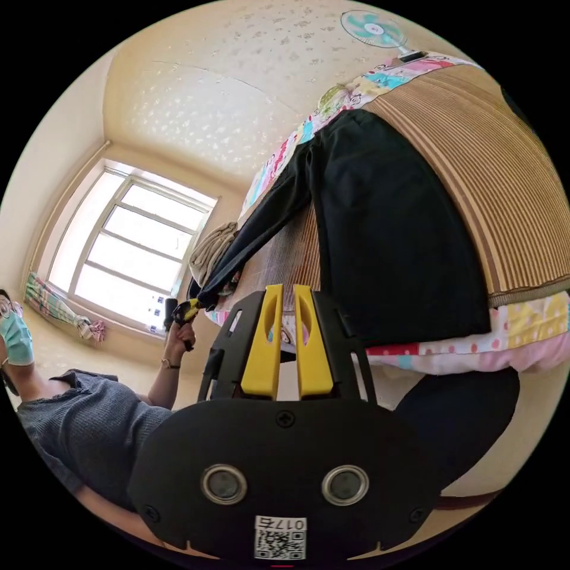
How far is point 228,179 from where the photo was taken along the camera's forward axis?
1.697 metres

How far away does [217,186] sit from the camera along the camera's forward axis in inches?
67.26

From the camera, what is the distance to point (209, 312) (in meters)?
1.035

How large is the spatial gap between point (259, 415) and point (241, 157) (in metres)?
2.034

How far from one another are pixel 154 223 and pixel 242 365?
7.161 ft

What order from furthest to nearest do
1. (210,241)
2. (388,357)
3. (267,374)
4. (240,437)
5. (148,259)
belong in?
(148,259) > (210,241) > (388,357) > (267,374) > (240,437)

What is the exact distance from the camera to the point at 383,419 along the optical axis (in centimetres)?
4.1

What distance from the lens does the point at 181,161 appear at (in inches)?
55.07

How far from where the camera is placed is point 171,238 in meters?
1.558

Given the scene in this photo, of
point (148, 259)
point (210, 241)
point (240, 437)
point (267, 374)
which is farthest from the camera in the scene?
point (148, 259)

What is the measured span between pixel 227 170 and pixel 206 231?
2.526ft

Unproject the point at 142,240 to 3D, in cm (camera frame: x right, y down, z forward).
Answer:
(-157.2, -56.1, 137.2)

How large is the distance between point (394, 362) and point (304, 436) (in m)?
0.188

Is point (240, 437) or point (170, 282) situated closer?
point (240, 437)

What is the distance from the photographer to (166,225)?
153.7 cm

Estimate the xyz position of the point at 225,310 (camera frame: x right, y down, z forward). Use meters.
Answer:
(-0.283, 0.089, 0.746)

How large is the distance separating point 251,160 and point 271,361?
198.7 cm

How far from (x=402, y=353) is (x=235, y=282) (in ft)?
2.135

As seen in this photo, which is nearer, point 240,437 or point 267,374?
point 240,437

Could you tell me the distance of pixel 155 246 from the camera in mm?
1451

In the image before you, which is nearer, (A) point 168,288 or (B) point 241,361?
(B) point 241,361

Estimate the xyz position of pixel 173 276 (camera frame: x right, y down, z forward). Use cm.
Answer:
(-118.7, -15.4, 153.0)

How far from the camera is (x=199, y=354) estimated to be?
149.2 centimetres
